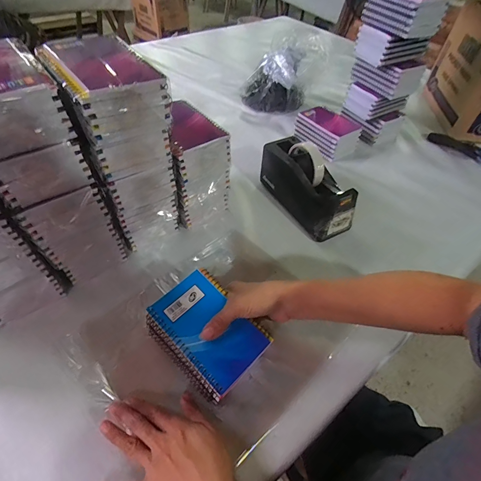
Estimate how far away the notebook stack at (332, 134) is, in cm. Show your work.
Edge pixels: (296, 117), (355, 148)
Physical size ~ 16.3 cm
Size in pixels = sqrt((355 - 296)**2 + (148 - 117)**2) = 67 px
Focal length ~ 310 px
Distance from the camera = focal length * physical size / size in pixels = 310 * 16.3 / 67 = 75.4 cm
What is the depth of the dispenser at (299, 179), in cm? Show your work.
Edge pixels: (266, 143), (348, 230)
Physical size ~ 22.4 cm
Size in pixels = sqrt((348 - 266)**2 + (230 - 143)**2) = 120 px
Distance from the camera = focal length * physical size / size in pixels = 310 * 22.4 / 120 = 57.9 cm
